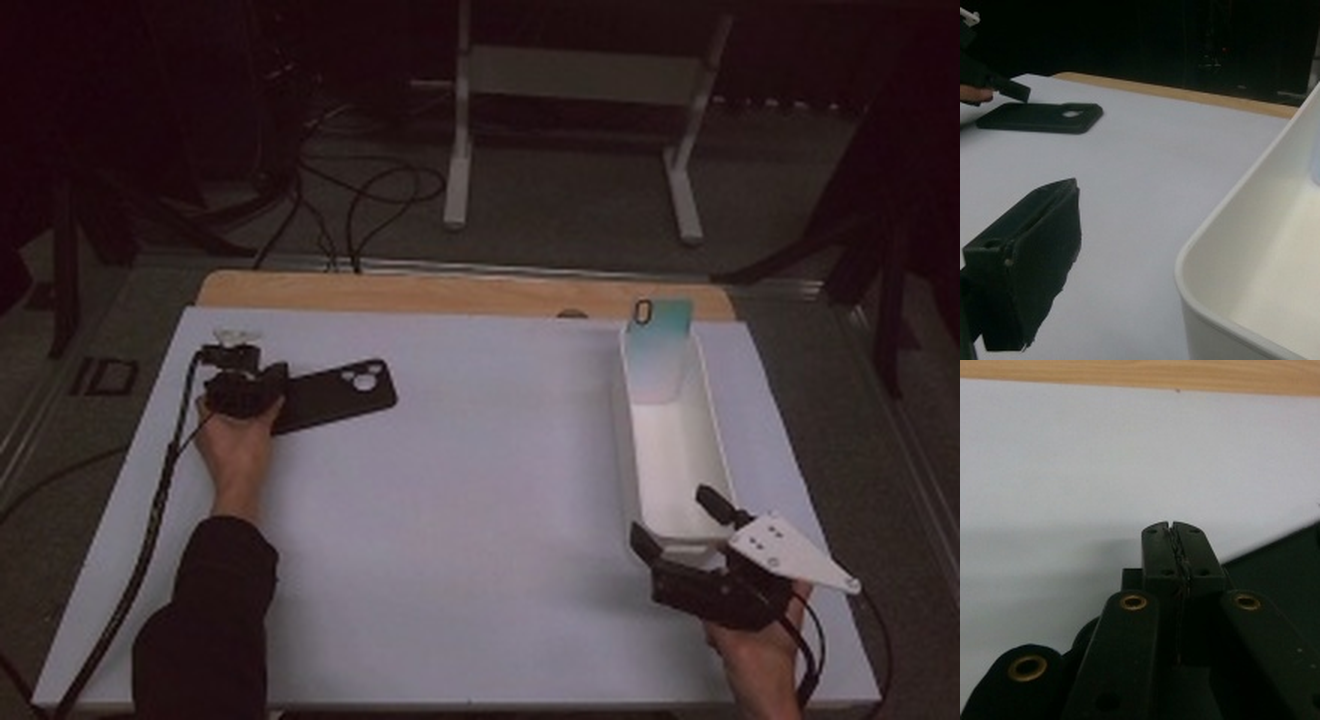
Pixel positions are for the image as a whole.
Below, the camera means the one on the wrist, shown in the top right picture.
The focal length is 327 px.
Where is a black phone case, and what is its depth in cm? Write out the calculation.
Pixel: (1043, 117)
Edges: (981, 117), (1098, 119)
Span in the image = √((1098 − 981)² + (119 − 117)²) = 117 px
Physical span ≈ 16.7 cm
Depth = focal length × physical span ÷ span in the image = 327 × 16.7 ÷ 117 = 46.7 cm
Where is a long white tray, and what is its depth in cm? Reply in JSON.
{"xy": [1238, 203], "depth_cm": 15.7}
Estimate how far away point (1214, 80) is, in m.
1.933
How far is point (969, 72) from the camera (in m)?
0.401
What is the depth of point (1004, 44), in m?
1.254
